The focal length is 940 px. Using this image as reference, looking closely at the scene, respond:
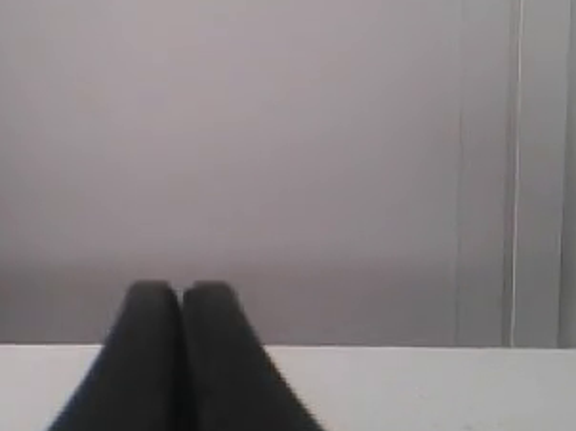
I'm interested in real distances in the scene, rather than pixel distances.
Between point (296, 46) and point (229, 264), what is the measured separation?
0.813 feet

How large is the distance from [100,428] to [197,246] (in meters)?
0.948

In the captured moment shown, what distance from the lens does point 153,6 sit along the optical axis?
0.957 metres

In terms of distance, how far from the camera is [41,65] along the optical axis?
3.168 feet

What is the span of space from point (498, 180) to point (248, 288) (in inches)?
11.37

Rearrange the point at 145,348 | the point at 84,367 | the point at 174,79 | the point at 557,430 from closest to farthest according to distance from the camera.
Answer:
1. the point at 145,348
2. the point at 557,430
3. the point at 84,367
4. the point at 174,79

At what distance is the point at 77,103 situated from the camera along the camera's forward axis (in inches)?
38.49

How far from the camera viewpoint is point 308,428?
0.087 meters

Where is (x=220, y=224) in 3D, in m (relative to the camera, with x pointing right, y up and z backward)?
(-0.073, -0.010, -1.022)

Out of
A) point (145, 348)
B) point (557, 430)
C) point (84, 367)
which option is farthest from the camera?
point (84, 367)

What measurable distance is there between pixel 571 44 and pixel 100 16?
48.6 cm

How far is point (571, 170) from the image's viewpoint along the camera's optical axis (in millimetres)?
1043

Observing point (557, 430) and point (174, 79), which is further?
point (174, 79)

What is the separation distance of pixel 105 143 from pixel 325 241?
259 mm

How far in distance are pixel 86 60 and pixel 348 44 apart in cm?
27.5

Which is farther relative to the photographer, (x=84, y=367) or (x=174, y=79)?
(x=174, y=79)

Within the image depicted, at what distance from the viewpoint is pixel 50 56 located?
0.964 m

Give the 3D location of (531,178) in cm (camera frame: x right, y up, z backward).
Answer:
(25.2, 4.2, -103.2)

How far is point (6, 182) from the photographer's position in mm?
996

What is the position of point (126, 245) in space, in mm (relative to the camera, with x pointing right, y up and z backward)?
(-175, -33, -1021)

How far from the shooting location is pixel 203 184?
100.8 cm

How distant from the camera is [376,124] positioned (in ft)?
3.291
